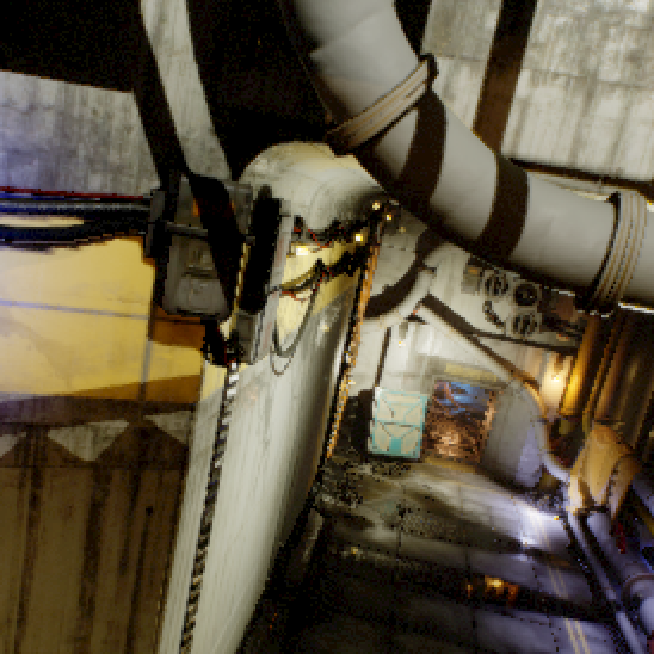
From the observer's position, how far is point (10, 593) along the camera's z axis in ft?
15.7

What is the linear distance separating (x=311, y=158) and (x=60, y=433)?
109 inches

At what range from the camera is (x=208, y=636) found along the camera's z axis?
7.41 meters

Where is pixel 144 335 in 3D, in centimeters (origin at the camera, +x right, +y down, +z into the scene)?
(-117, 7, 483)

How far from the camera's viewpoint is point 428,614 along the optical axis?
13.7 metres

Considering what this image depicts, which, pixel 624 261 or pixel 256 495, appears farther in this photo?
pixel 256 495

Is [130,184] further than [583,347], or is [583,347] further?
[583,347]

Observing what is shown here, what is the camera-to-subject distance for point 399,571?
15221 millimetres

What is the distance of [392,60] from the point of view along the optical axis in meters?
3.79

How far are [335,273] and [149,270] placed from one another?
21.6ft

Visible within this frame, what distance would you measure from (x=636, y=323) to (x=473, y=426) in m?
8.04

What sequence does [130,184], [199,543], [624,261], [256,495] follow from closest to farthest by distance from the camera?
[624,261] → [130,184] → [199,543] → [256,495]

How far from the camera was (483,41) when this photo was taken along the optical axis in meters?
4.51

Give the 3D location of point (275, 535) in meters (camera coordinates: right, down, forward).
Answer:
(-0.81, 3.26, 11.53)

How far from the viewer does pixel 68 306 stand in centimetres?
458

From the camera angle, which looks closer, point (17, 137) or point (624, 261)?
point (624, 261)

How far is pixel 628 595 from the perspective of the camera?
15.5m

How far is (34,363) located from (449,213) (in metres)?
2.58

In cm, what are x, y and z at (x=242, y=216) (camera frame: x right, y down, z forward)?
(-51, -63, 457)

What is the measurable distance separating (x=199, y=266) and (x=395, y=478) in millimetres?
17187

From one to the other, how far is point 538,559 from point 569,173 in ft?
47.7

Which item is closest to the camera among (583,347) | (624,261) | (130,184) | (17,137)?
(624,261)

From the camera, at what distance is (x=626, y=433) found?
884 inches
